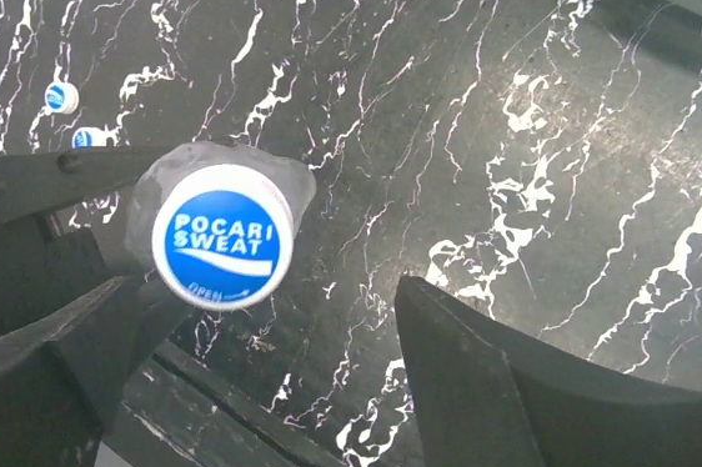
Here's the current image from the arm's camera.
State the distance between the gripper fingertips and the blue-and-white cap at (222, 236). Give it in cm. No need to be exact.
approximately 4 cm
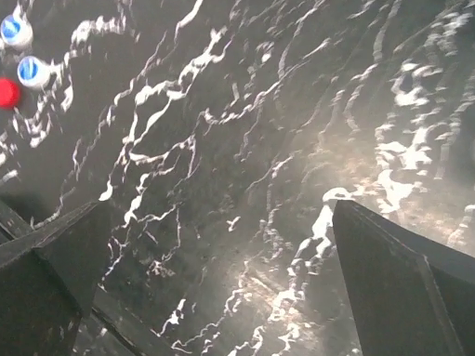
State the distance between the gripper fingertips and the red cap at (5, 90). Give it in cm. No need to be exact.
approximately 39 cm
